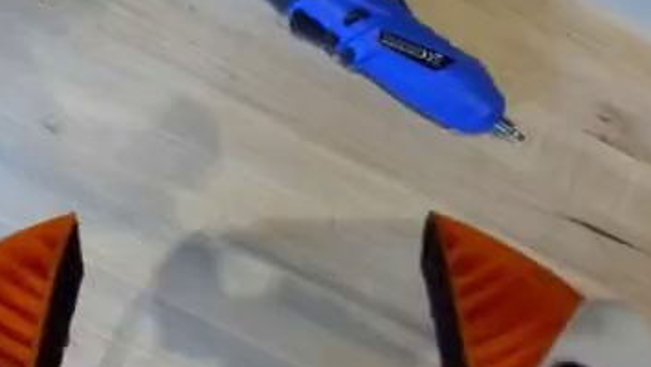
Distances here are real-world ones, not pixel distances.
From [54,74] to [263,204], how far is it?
169 mm

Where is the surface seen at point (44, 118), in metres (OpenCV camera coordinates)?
(-0.191, -0.045, 0.439)

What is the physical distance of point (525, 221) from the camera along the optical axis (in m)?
0.49

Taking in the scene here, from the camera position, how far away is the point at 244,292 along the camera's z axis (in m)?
0.46

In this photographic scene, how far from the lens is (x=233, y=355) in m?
0.46

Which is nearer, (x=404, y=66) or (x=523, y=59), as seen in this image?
(x=404, y=66)

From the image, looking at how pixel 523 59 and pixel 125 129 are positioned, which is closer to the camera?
pixel 125 129

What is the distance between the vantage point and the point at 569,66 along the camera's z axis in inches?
19.84

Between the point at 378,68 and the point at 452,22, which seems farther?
the point at 452,22

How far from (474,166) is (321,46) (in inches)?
5.35

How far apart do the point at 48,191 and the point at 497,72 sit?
0.32m

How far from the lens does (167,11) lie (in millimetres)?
456

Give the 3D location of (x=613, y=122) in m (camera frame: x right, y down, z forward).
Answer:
(0.202, -0.043, 0.508)

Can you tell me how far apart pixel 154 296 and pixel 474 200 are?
232 millimetres

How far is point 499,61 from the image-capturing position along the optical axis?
0.49 metres

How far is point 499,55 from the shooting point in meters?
0.49

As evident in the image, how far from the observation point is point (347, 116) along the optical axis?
1.558 ft

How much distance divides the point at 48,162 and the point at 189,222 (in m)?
0.10

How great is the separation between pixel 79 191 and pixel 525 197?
311mm

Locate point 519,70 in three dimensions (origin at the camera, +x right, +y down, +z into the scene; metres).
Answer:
(0.135, -0.080, 0.497)

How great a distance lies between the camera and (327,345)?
46.6cm
